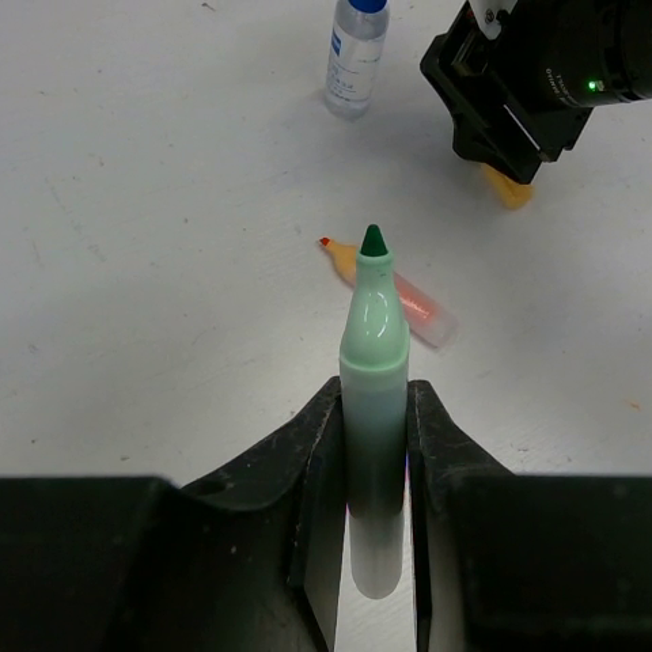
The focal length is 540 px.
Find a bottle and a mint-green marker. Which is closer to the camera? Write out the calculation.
Bottle: pixel (360, 26), depth ≈ 29.8 cm
Mint-green marker: pixel (375, 342), depth ≈ 10.6 cm
Comparison: 10.6 < 29.8
Answer: mint-green marker
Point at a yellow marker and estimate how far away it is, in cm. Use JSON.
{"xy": [514, 196], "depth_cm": 37.6}
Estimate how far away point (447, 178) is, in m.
0.381
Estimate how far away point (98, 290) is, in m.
0.312
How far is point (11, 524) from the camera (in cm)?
3.3
